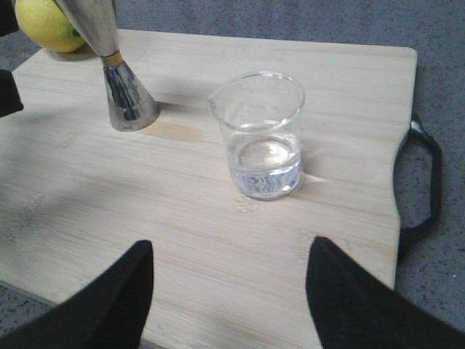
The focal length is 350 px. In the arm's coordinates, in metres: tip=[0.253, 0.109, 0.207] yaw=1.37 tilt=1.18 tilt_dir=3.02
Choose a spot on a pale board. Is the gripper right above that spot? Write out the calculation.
Pale board: pixel (88, 188)
Going straight down, the gripper lands at: (263, 338)
Gap right in the image ≈ -0.109 m
Gap up in the image ≈ 0.103 m
Image right, in the arm's axes = (cos(yaw), sin(yaw)) = (cos(1.37), sin(1.37)) = (0.199, 0.980)
Image up, in the arm's axes = (-sin(yaw), cos(yaw)) = (-0.980, 0.199)
Move = gap right · image right + gap up · image up = -0.109 · (0.199, 0.980) + 0.103 · (-0.980, 0.199) = (-0.123, -0.086) m
Goal = tip + move = (0.253, 0.109) + (-0.123, -0.086) = (0.130, 0.023) m
Distance to move = √((-0.123)² + (-0.086)²) = 0.150 m
Lined up (within 0.02 m)? 0.150 ≥ 0.02, so no
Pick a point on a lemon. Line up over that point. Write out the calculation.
Lemon: pixel (42, 21)
Going straight down, the gripper lands at: (263, 338)
Gap right in the image ≈ -0.173 m
Gap up in the image ≈ 0.270 m
Image right, in the arm's axes = (cos(yaw), sin(yaw)) = (cos(1.37), sin(1.37)) = (0.199, 0.980)
Image up, in the arm's axes = (-sin(yaw), cos(yaw)) = (-0.980, 0.199)
Move = gap right · image right + gap up · image up = -0.173 · (0.199, 0.980) + 0.270 · (-0.980, 0.199) = (-0.299, -0.116) m
Goal = tip + move = (0.253, 0.109) + (-0.299, -0.116) = (-0.046, -0.007) m
Distance to move = √((-0.299)² + (-0.116)²) = 0.321 m
Lined up before moving (within 0.02 m)? 0.321 ≥ 0.02, so no
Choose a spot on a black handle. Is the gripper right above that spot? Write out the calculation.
Black handle: pixel (410, 234)
Going straight down, the gripper lands at: (263, 338)
Gap right in the image ≈ 0.082 m
Gap up in the image ≈ 0.049 m
Image right, in the arm's axes = (cos(yaw), sin(yaw)) = (cos(1.37), sin(1.37)) = (0.199, 0.980)
Image up, in the arm's axes = (-sin(yaw), cos(yaw)) = (-0.980, 0.199)
Move = gap right · image right + gap up · image up = 0.082 · (0.199, 0.980) + 0.049 · (-0.980, 0.199) = (-0.032, 0.090) m
Goal = tip + move = (0.253, 0.109) + (-0.032, 0.090) = (0.221, 0.199) m
Distance to move = √((-0.032)² + 0.090²) = 0.096 m
Lined up (within 0.02 m)? 0.096 ≥ 0.02, so no
